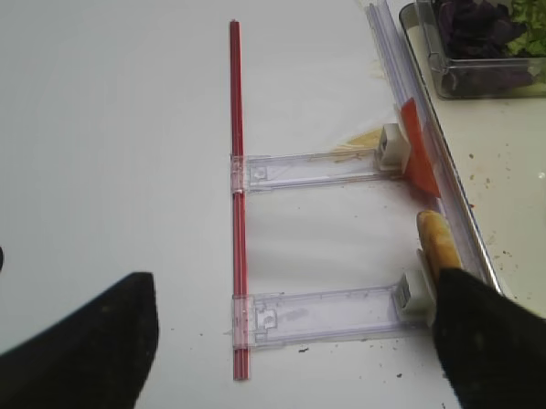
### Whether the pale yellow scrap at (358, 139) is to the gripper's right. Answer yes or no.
yes

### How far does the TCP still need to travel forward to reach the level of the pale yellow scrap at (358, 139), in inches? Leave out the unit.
12.4

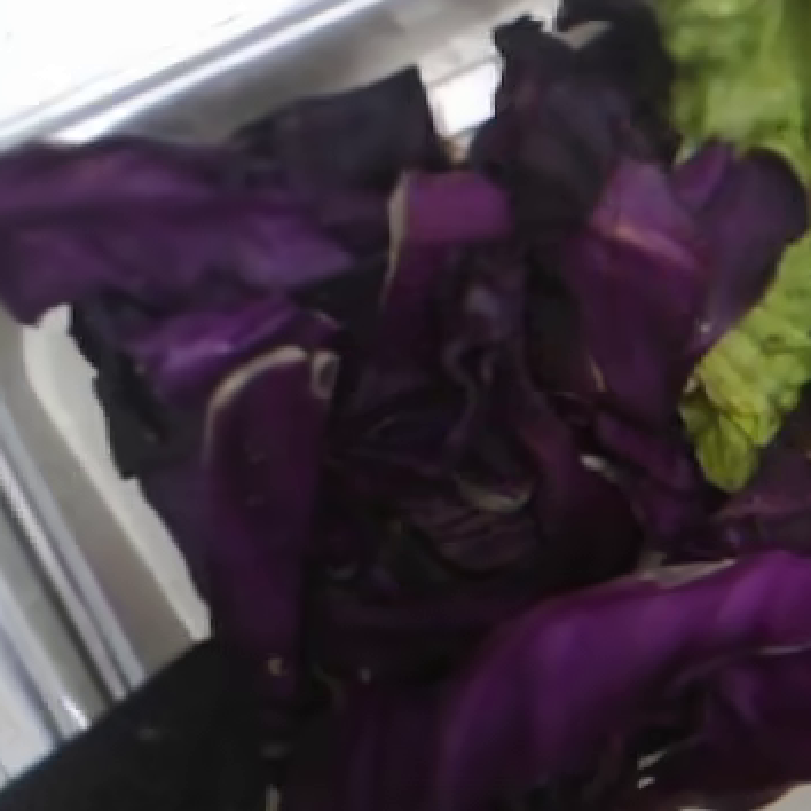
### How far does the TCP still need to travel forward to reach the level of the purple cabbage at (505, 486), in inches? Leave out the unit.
1.9

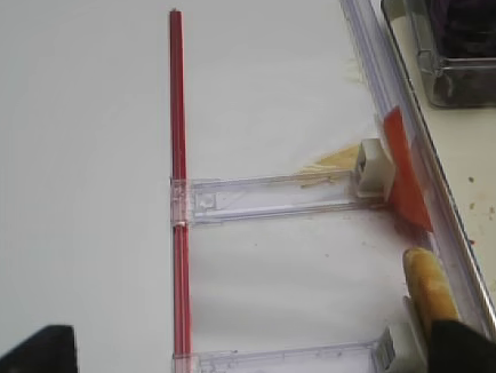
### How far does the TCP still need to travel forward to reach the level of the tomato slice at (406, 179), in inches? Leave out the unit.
9.7

